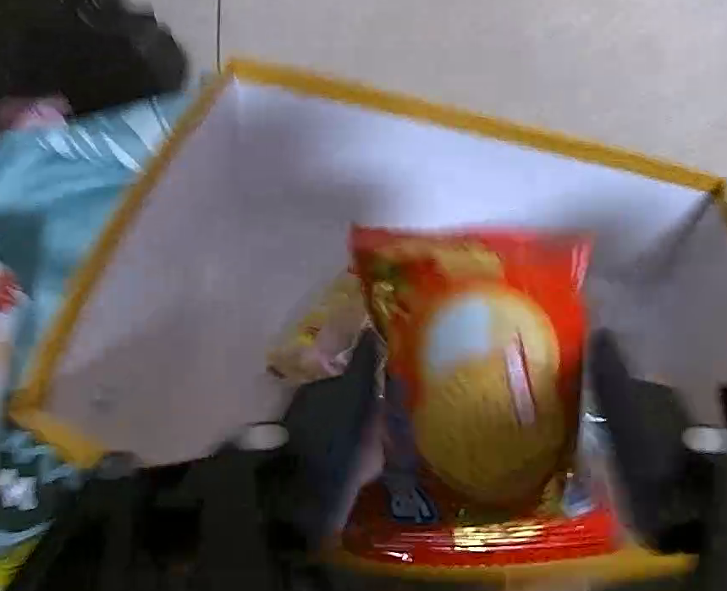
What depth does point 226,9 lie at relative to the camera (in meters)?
0.362

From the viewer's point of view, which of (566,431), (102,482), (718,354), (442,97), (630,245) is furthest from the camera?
(442,97)

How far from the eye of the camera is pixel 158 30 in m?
0.322

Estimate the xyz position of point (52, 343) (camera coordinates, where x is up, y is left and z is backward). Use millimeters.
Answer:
(-21, 112, -163)

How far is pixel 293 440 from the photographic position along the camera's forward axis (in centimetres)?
9.0

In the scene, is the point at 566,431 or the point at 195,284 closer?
the point at 566,431

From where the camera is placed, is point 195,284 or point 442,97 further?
point 442,97

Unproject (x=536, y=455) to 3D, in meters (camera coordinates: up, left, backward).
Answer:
(-0.034, -0.034, -0.101)

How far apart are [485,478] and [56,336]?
151 mm

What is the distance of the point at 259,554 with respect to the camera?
66mm

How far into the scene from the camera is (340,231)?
14.26 inches

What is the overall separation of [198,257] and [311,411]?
0.755ft

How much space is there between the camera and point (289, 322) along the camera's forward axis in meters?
0.318

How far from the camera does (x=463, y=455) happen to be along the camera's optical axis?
0.104 metres

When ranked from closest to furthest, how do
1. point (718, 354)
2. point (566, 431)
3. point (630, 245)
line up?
point (566, 431), point (718, 354), point (630, 245)

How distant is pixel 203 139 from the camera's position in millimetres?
269

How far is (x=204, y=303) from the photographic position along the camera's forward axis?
12.46 inches

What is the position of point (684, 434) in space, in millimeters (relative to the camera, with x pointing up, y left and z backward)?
(-26, -53, -76)

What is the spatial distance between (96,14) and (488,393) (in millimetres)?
354

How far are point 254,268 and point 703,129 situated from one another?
1.356 feet

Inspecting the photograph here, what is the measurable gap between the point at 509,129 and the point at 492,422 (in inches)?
8.57

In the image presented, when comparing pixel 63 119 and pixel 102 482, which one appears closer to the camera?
pixel 102 482

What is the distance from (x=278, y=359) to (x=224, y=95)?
0.503 feet
